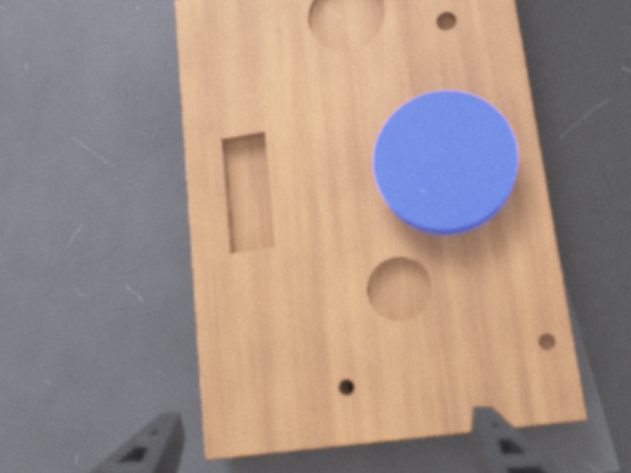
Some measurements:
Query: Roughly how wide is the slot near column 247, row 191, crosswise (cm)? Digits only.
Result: 1.8
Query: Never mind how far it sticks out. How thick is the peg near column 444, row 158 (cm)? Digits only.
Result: 5.0
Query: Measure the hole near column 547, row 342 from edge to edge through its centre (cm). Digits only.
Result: 0.6
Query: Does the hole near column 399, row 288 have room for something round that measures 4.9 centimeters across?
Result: No
